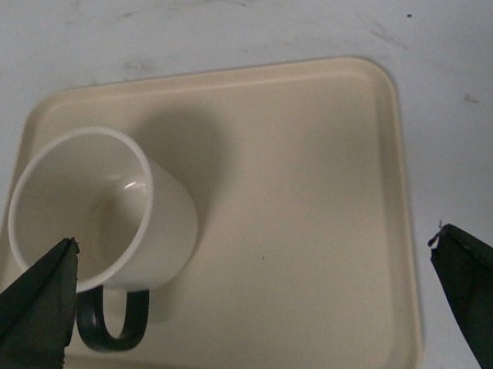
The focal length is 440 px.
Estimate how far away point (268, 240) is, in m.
0.29
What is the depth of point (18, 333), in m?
0.07
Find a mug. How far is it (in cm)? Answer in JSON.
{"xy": [90, 187], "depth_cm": 32.1}
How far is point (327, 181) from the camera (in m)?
0.29
